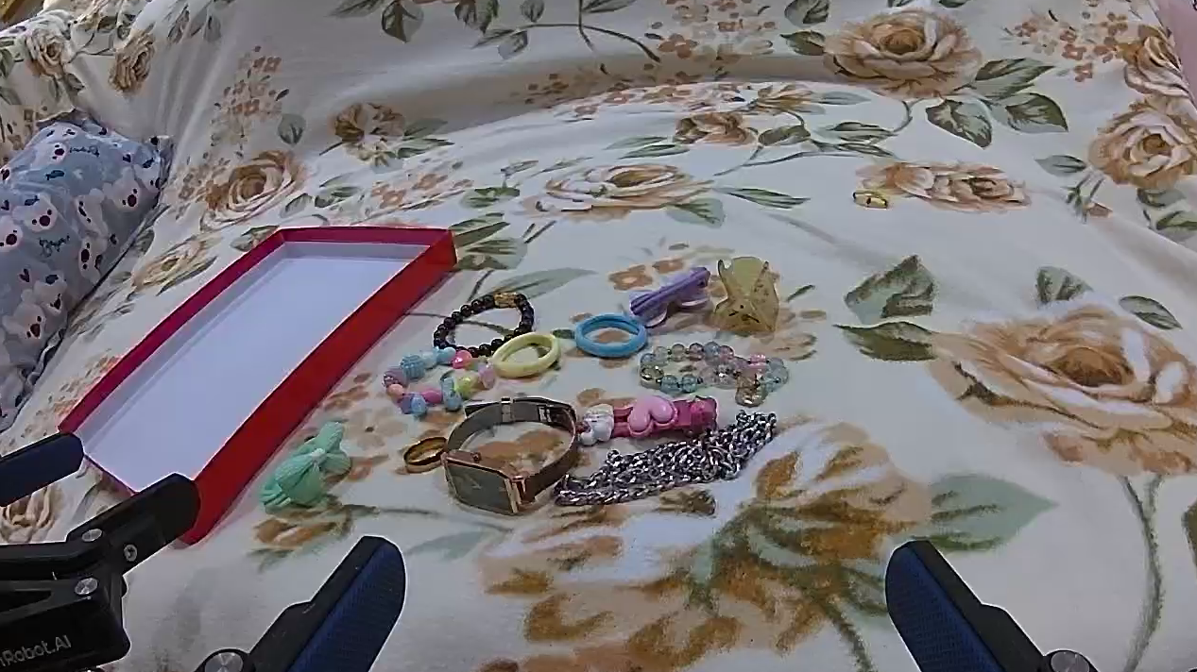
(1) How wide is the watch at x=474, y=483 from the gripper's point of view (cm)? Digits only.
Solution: 5.5
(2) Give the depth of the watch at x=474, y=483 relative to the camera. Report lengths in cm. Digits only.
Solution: 22.5
